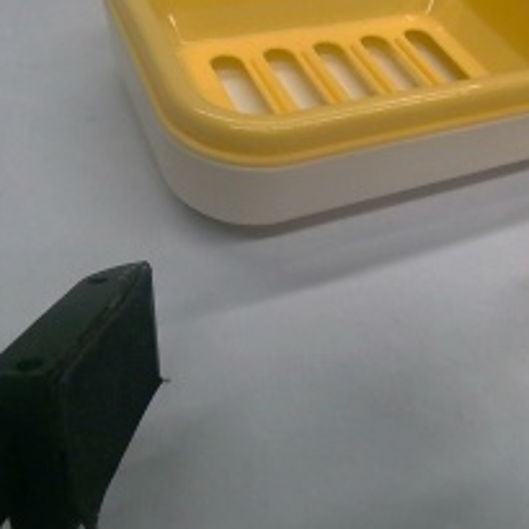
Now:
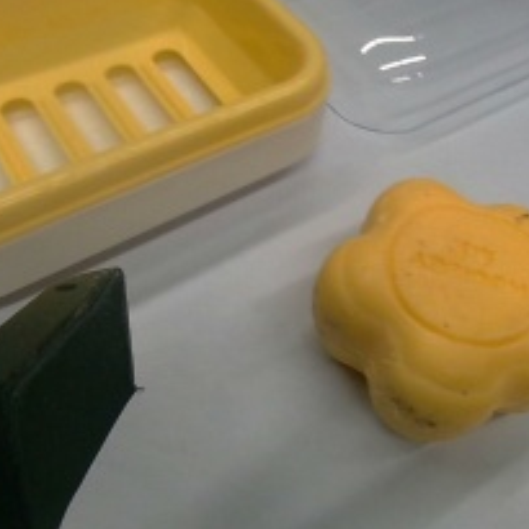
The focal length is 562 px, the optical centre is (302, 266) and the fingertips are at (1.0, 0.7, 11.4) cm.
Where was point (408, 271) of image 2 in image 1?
out of view
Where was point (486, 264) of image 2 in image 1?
out of view
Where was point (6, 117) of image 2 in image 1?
[269, 63]
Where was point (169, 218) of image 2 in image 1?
[439, 178]
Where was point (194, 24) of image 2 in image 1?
[445, 9]
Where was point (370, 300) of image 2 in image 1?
out of view
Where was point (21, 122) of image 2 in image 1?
[279, 72]
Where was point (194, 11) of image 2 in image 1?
out of view
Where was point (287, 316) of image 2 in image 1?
out of view
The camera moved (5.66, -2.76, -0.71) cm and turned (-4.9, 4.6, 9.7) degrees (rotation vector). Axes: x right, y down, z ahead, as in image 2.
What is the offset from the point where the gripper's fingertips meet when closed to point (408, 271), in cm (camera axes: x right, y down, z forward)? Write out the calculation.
Match in image 1: out of view, so can't triangulate
Depth: about 12.5 cm
Right of the camera = (x - centre x) * depth / focal length = (408 - 302) * 12.5 / 562 = 2.4 cm
Down from the camera = (y - centre y) * depth / focal length = (271 - 266) * 12.5 / 562 = 0.1 cm
From the fingertips = (right, down, depth) - fingertips = (2.4, 0.1, 12.5) - (1.0, 0.7, 11.4) = (1.4, -0.6, 1.1) cm
Between the fingers? maybe
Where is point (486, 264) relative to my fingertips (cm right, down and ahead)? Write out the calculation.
Match in image 1: out of view, so can't triangulate
Depth: about 12.8 cm
Right of the camera = (x - centre x) * depth / focal length = (486 - 302) * 12.8 / 562 = 4.2 cm
Down from the camera = (y - centre y) * depth / focal length = (264 - 266) * 12.8 / 562 = 0.0 cm
From the fingertips = (right, down, depth) - fingertips = (4.2, 0.0, 12.8) - (1.0, 0.7, 11.4) = (3.2, -0.7, 1.4) cm
Between the fingers? no
